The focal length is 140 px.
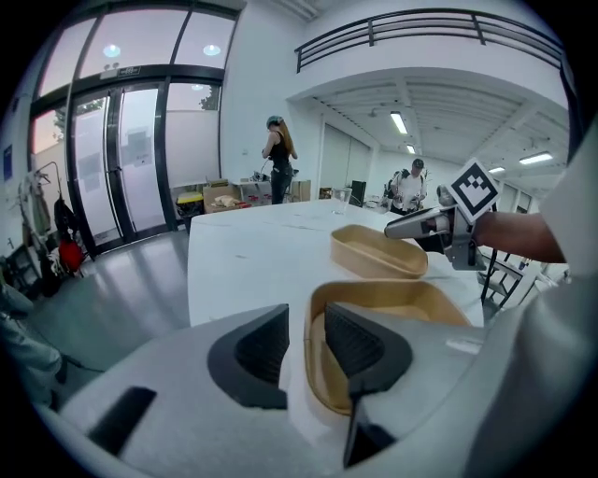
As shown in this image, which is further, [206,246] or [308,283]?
[206,246]

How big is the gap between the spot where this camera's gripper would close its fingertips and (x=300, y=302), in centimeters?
6.2

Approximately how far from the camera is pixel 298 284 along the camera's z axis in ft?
0.634

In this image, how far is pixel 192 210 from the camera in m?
1.710

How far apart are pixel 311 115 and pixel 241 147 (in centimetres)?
185.9

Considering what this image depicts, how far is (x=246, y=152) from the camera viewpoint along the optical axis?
2.139 meters

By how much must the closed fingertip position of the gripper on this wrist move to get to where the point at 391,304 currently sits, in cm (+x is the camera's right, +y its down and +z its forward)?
(9.3, 2.2, 2.4)

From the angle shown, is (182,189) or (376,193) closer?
(182,189)

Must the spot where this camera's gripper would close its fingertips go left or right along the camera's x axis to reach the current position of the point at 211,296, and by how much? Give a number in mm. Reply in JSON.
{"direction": "left", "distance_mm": 124}

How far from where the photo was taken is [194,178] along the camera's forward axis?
192.0 centimetres

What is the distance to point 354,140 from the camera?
4066mm

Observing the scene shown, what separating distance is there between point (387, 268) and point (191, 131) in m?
2.917

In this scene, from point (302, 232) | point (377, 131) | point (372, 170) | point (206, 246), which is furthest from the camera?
point (372, 170)

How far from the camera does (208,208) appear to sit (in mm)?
1644

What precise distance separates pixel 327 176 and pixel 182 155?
3421mm

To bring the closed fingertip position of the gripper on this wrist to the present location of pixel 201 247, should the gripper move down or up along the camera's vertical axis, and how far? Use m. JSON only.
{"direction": "up", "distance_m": 0.033}

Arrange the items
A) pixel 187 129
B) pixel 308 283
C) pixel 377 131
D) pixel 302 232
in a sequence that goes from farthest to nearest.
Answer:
pixel 377 131
pixel 187 129
pixel 302 232
pixel 308 283

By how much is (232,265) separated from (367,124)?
202.04 inches

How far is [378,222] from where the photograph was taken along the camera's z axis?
0.479 metres

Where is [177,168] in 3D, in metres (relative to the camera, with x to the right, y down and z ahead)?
(-1.964, -1.105, 1.675)

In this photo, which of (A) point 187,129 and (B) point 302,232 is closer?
(B) point 302,232

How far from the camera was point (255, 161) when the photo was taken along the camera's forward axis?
7.595 feet

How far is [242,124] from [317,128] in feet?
5.981

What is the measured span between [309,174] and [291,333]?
11.654 ft

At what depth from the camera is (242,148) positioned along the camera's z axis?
2.075 meters

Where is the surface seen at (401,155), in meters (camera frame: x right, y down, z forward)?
(3.736, -3.118, 4.220)

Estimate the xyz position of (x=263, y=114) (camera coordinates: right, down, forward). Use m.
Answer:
(-0.698, -2.225, 2.005)
